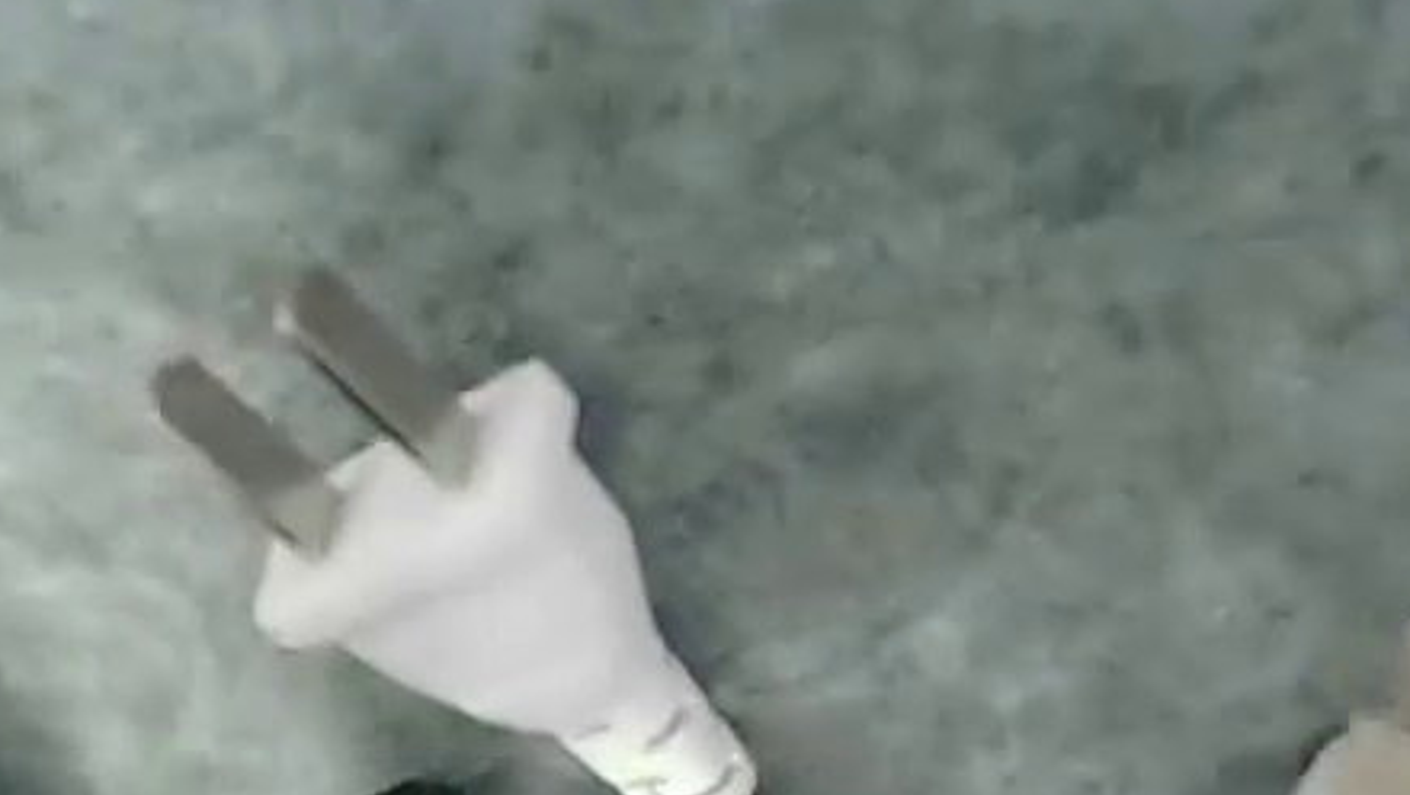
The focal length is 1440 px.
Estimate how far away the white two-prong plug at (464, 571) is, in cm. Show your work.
Real size ≈ 2.3 cm
Edges: (311, 646), (614, 500)
Size in the image = √((614 - 311)² + (646 - 500)²) = 336 px
Distance = focal length · real size / size in the image = 1440 · 2.3 / 336 = 9.9 cm
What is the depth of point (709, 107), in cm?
9.2
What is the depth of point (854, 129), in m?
0.09
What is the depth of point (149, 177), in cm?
9.5
